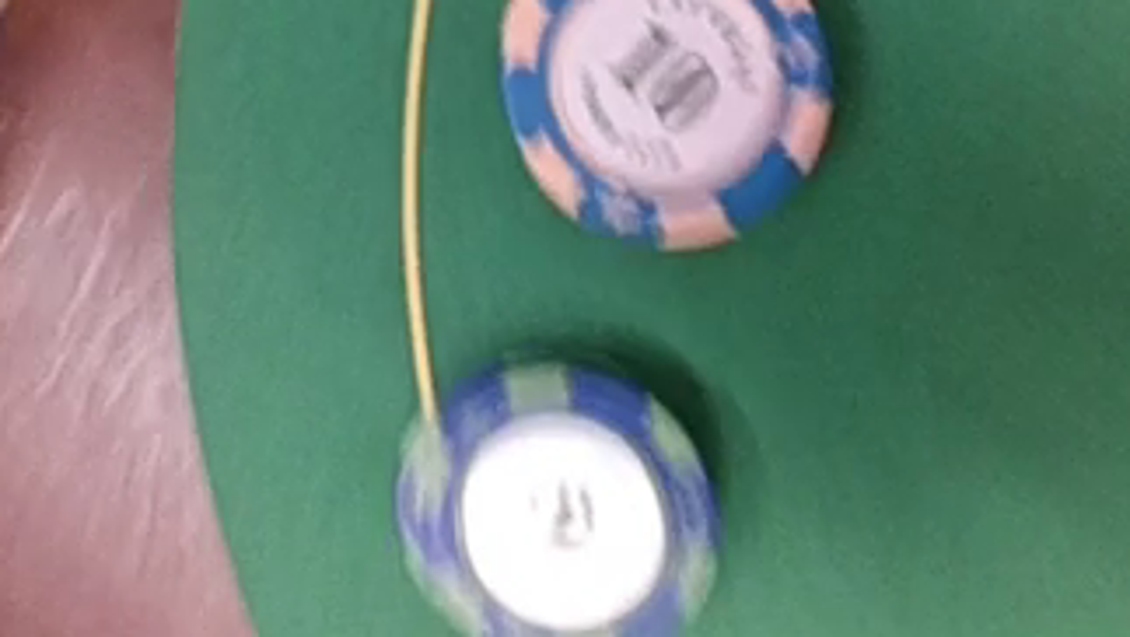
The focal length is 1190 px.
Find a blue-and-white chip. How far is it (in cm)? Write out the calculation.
Location: (662, 40)
Edge pixels: (505, 75), (830, 75)
Size in pixels = 830 - 505 = 325 px
Physical size ≈ 4.0 cm
Distance = focal length · physical size / size in pixels = 1190 · 4.0 / 325 = 14.6 cm
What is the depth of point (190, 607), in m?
0.162
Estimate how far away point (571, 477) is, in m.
0.147
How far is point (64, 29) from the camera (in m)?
0.160
